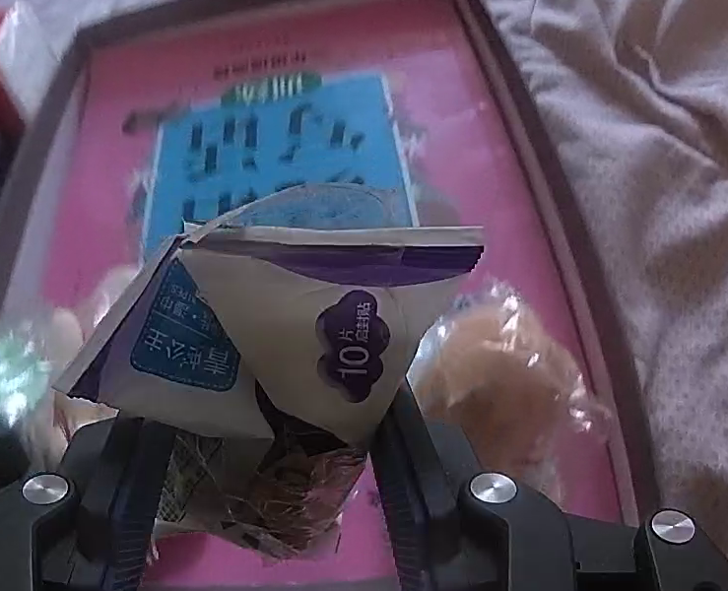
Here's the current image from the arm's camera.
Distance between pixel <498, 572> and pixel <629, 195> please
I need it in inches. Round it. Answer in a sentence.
The vector from pixel <498, 572> to pixel <629, 195> has a length of 7 in.
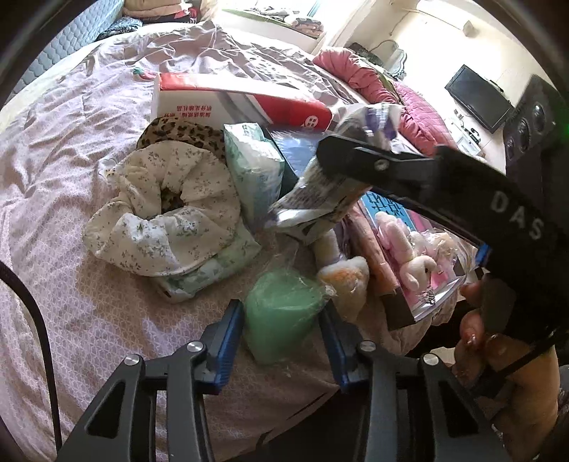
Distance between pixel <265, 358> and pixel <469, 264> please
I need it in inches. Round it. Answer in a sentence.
The vector from pixel <265, 358> to pixel <469, 264> has a length of 23 in.
